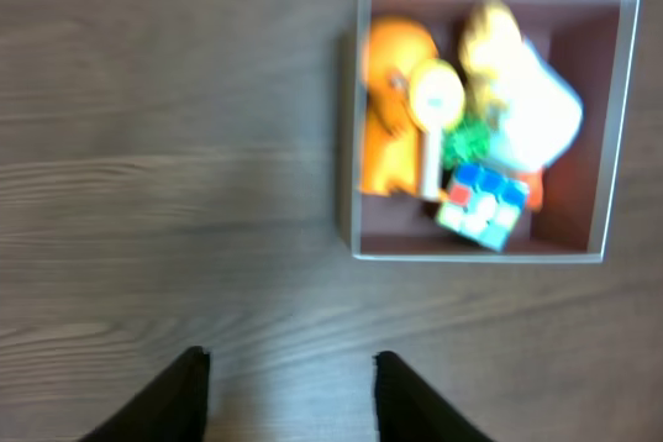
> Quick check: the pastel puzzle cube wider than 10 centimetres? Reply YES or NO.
NO
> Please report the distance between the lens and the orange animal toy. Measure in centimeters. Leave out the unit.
30.4
